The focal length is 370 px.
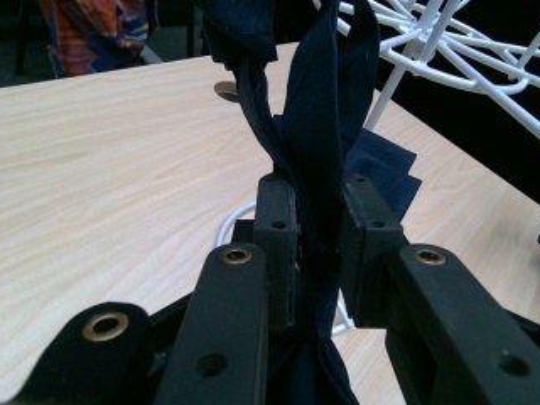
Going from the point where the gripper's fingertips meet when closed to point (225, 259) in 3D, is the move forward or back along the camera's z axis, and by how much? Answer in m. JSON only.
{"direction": "back", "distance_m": 0.035}

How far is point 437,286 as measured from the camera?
0.06 meters

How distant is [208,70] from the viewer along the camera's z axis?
0.49 meters

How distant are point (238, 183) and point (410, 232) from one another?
18.6 cm

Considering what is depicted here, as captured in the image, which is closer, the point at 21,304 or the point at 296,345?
the point at 296,345

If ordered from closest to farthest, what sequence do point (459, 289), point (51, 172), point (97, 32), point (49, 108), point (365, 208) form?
point (459, 289)
point (365, 208)
point (51, 172)
point (49, 108)
point (97, 32)

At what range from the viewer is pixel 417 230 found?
0.38 meters

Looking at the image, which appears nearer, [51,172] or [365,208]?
[365,208]

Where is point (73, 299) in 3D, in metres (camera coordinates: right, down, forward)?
(-0.127, 0.063, 0.243)

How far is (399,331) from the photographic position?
7.6 cm

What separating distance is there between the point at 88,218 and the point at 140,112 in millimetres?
149

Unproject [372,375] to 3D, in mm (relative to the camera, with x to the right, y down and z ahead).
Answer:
(74, 125, 260)

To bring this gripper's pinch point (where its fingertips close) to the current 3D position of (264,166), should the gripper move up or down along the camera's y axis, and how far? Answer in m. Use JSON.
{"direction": "up", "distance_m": 0.040}

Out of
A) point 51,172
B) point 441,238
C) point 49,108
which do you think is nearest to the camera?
point 51,172

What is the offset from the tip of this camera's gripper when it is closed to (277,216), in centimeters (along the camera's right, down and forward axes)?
(-1.3, 0.1, -2.4)

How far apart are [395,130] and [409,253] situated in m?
0.48

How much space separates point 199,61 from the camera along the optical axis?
0.50 metres

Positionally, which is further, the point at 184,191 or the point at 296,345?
the point at 184,191

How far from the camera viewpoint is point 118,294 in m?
0.25

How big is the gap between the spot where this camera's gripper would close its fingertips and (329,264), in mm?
17

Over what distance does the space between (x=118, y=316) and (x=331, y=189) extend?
0.06m

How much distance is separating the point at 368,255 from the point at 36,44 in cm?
178.1

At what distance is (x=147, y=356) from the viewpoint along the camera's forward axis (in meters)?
0.06

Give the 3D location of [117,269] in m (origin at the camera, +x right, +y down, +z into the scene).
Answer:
(-0.108, 0.047, 0.265)

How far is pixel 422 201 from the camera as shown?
0.42 metres

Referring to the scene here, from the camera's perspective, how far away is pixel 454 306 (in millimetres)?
60

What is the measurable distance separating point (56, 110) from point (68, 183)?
0.10 m
